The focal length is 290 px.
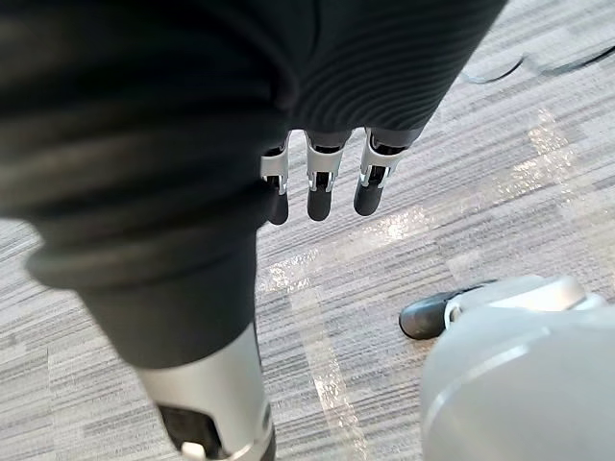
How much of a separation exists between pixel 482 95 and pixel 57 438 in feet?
3.964

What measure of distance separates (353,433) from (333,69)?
593 millimetres

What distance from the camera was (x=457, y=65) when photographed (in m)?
0.079

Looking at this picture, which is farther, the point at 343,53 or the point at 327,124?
the point at 327,124

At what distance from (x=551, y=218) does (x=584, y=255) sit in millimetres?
79

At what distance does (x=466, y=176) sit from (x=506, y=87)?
20.4 cm

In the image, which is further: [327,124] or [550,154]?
[550,154]

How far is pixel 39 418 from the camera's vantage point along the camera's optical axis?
0.697 meters

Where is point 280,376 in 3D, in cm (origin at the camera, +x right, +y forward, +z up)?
(-4.0, 56.9, -26.1)

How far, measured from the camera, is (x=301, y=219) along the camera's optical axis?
0.628 metres

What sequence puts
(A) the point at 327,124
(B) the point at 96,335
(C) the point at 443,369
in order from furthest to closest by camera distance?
(B) the point at 96,335 → (C) the point at 443,369 → (A) the point at 327,124

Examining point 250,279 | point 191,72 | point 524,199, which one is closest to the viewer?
point 191,72

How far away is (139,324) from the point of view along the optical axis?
0.171 feet

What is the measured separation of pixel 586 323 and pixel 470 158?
47.2 cm

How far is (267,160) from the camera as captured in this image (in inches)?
5.44

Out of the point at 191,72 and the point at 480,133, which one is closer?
the point at 191,72

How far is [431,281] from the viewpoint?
20.99 inches

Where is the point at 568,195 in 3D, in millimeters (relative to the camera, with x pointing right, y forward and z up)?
(471, 511, 83)

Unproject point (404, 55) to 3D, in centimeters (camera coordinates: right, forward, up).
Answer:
(2.3, 6.6, 4.2)

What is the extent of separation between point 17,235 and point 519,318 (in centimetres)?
120.2

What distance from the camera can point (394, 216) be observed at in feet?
1.891

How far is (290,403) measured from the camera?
553 millimetres

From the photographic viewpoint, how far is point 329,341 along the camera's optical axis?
0.559 metres
